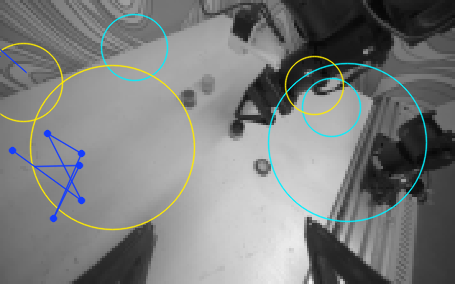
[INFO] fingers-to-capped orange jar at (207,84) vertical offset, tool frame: up 1.8 cm
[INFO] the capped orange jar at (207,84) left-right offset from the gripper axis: left 5.5 cm
